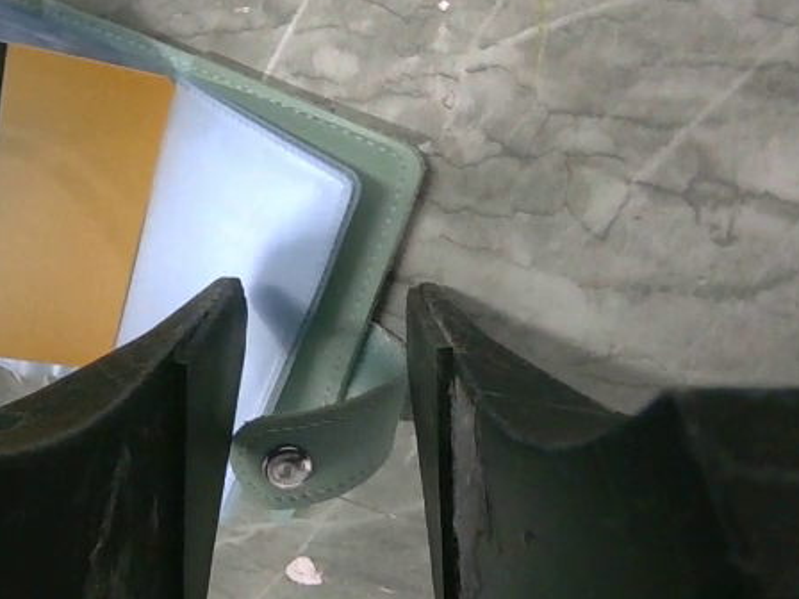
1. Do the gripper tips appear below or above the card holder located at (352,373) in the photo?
above
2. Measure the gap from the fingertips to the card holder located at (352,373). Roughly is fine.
26 mm
